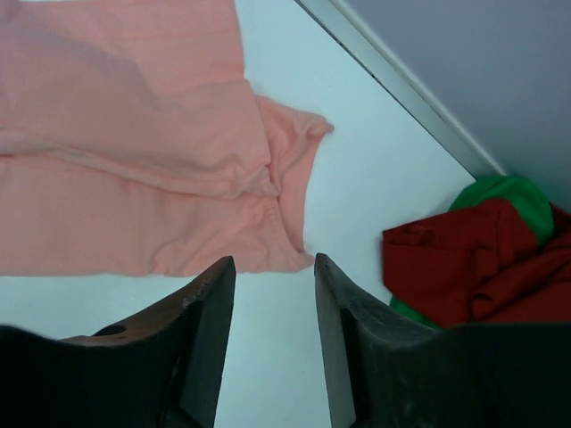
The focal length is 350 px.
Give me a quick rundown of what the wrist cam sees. A piece of pink fabric lies partly folded and wrinkled on a pale surface at the left. Dark red cloth sits at the right with something green showing around it, and a grey panel or edge runs diagonally across the top right corner. Two dark gripper fingers come in from the bottom.
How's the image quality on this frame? It's a bit soft and low-res, with the gripper fingers very dark against the pale surface.
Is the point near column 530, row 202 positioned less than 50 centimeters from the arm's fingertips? Yes.
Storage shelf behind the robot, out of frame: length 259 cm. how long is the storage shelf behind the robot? 259 cm
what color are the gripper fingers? black
